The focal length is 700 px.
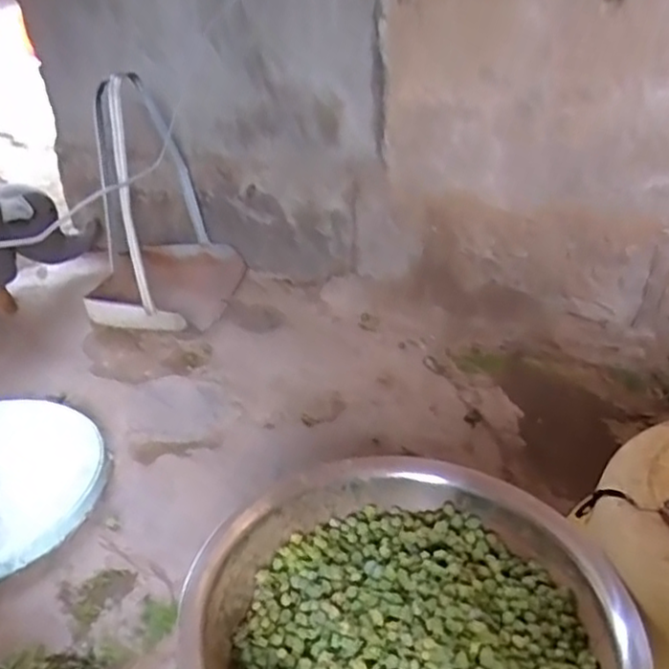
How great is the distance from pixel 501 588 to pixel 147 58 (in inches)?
51.32

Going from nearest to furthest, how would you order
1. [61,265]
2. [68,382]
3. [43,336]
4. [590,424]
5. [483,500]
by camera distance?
[483,500]
[590,424]
[68,382]
[43,336]
[61,265]

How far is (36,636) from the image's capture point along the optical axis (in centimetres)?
86.4

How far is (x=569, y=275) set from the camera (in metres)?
1.226

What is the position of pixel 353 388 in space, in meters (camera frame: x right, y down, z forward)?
(0.035, 0.097, 1.262)

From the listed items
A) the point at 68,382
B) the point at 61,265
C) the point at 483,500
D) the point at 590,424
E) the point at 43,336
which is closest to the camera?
the point at 483,500

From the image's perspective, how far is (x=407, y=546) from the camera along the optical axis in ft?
2.792

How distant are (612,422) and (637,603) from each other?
18.24 inches

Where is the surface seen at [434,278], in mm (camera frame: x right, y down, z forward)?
(201, -111, 1390)

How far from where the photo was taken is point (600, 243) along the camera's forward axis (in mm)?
1156

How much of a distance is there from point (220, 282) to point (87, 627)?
2.943ft

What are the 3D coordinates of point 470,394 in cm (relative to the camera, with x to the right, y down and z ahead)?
(24.3, 10.8, 124.1)

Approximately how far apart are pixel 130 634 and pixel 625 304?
3.021ft

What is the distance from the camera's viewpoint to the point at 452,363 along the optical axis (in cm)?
130.7

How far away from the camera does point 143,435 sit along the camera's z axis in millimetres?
1196

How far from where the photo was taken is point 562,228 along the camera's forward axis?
122.0cm

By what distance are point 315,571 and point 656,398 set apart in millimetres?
674

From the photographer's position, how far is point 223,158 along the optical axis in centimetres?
157.5

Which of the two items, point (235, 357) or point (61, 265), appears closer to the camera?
point (235, 357)

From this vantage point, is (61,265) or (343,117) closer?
(343,117)

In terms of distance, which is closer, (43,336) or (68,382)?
(68,382)

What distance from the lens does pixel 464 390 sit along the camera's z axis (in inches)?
49.47

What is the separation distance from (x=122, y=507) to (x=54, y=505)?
0.326ft
